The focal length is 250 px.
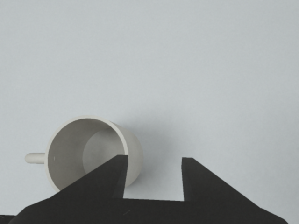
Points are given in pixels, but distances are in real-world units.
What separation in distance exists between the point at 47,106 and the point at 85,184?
0.822 feet

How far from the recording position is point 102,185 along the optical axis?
88mm

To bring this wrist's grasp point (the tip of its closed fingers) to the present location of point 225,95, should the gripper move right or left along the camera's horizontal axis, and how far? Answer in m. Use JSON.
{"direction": "right", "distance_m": 0.085}

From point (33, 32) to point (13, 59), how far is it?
44 millimetres

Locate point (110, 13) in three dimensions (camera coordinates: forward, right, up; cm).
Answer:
(32.4, -5.1, 12.9)

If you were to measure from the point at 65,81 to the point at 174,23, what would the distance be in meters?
0.154

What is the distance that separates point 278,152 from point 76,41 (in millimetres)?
276

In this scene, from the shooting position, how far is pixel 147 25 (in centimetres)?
31.4

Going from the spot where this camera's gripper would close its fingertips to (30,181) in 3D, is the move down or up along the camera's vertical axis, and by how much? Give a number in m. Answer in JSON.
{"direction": "down", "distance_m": 0.058}

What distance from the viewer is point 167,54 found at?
0.995 ft

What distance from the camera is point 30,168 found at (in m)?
0.301

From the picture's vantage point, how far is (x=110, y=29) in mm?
319

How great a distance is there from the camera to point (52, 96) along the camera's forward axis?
12.36 inches

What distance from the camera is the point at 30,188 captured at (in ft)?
0.974

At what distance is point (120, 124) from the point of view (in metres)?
0.296

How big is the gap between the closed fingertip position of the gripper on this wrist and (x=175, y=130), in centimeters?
16.5

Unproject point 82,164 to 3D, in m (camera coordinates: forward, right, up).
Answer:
(0.289, -0.077, -0.062)

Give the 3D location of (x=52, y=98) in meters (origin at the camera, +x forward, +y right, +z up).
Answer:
(0.313, -0.122, 0.017)

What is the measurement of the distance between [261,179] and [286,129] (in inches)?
2.42

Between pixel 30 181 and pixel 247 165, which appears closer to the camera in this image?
pixel 247 165

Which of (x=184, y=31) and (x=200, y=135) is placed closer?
(x=200, y=135)

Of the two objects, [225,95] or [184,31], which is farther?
[184,31]

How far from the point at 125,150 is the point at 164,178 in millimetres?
90

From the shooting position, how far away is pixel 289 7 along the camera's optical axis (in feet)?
0.963

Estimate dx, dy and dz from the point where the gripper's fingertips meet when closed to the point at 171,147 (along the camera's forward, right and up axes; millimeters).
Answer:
(160, 23, -16)
